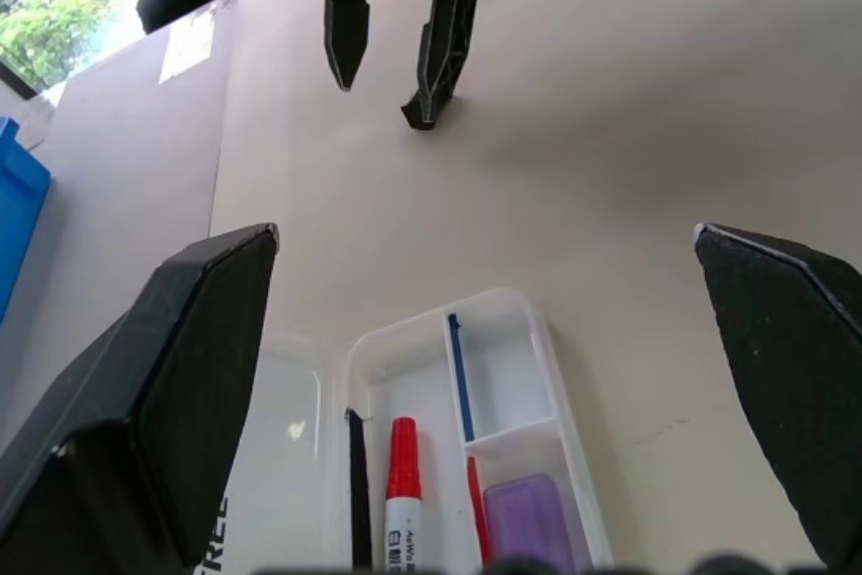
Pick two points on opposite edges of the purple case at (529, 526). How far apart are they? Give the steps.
Actual span ≈ 2.5 cm
Edge pixels: (489, 535), (564, 520)
Span in pixels = √((564 - 489)² + (535 - 520)²) = 76 px
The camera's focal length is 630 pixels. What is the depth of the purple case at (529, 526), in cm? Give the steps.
Distance = focal length × actual span / span in pixels = 630 × 2.5 / 76 = 20.7 cm
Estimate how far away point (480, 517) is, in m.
0.22
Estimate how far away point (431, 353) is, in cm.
27.2
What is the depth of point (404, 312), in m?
0.29
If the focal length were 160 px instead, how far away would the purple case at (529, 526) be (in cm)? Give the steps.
Distance = focal length × actual span / span in pixels = 160 × 2.5 / 76 = 5.3 cm
